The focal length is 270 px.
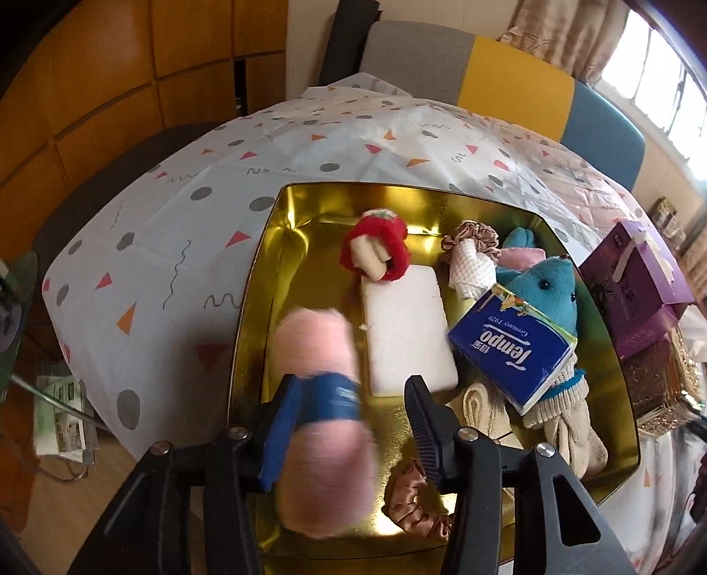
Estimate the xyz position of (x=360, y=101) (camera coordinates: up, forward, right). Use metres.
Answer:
(0.555, 0.573, 0.025)

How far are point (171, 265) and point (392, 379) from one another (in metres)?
0.230

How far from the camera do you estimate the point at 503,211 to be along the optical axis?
245 millimetres

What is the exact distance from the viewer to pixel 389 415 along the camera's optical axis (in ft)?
0.534

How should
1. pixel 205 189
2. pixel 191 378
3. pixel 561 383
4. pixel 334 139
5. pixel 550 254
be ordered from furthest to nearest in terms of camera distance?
pixel 334 139
pixel 205 189
pixel 550 254
pixel 191 378
pixel 561 383

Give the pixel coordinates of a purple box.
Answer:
(636, 274)

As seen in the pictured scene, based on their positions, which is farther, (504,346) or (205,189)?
(205,189)

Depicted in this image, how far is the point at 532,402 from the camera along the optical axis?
0.123 m

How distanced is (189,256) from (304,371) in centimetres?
18.5

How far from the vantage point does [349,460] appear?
108 mm

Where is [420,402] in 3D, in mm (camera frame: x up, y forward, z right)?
(-36, 97, 27)

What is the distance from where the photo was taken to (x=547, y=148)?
552 mm

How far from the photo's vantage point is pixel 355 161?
0.346 metres

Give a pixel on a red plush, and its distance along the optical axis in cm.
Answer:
(378,252), 16.9 cm

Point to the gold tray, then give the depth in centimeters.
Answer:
(252, 310), 15.5 centimeters

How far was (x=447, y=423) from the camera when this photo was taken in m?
0.084

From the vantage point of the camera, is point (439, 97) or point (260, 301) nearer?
point (260, 301)

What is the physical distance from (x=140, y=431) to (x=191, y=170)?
389 millimetres

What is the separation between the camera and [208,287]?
0.212m

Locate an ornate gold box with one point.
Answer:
(659, 381)

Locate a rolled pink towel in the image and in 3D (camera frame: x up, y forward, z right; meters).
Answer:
[316, 350], at (-0.022, 0.145, -0.019)

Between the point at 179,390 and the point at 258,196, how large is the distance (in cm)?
23.6

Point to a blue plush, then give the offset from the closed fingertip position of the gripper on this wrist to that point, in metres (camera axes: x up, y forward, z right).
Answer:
(548, 292), offset (0.047, 0.032, 0.147)
